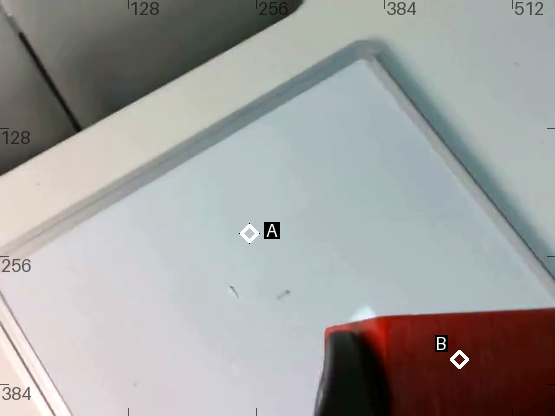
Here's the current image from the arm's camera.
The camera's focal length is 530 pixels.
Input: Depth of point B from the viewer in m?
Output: 0.112 meters
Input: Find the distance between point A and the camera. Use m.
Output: 0.441 meters
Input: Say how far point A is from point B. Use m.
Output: 0.336 meters
